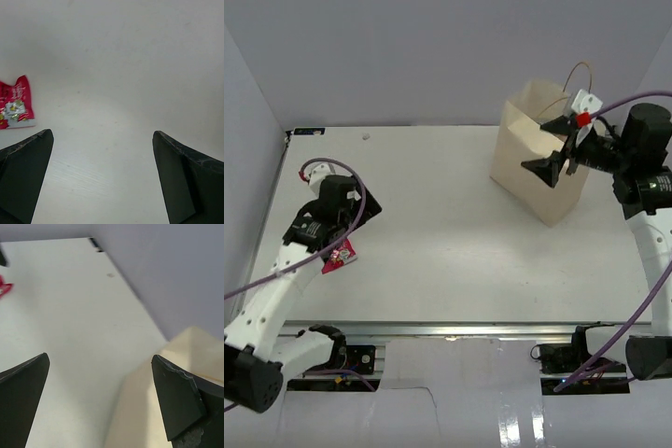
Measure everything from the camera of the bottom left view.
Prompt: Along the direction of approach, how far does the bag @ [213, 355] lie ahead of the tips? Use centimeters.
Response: About 13.4 centimeters.

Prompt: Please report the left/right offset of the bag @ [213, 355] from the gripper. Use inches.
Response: 9.0 inches to the right.

